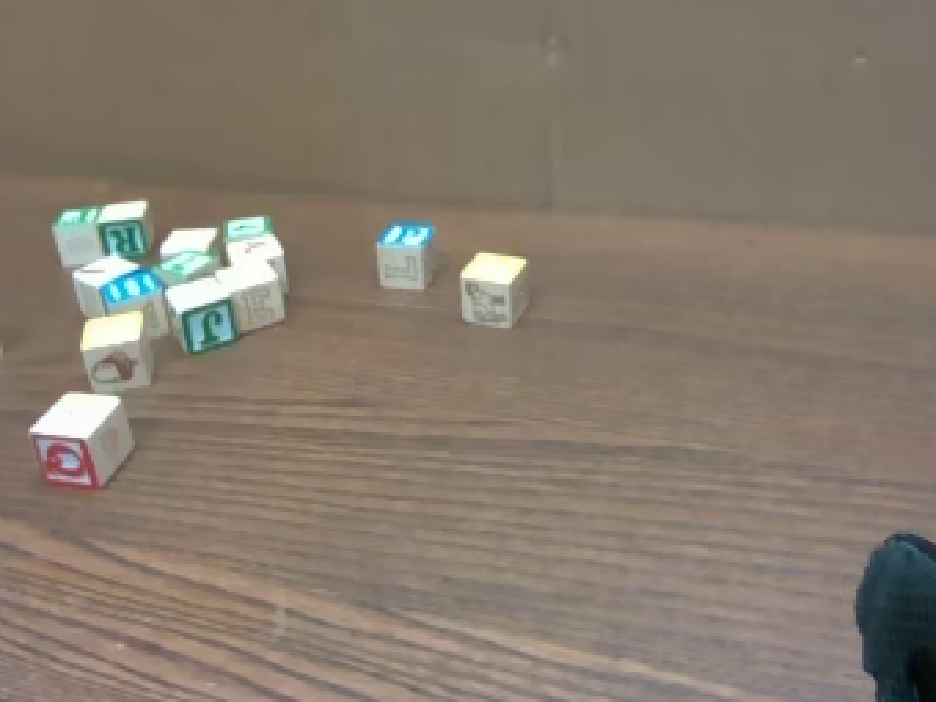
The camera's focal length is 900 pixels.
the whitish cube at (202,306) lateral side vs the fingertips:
left
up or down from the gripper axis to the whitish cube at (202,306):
down
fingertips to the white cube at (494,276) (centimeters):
40
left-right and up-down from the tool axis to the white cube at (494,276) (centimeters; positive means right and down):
[3, 15]
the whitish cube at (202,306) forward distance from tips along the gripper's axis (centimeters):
36
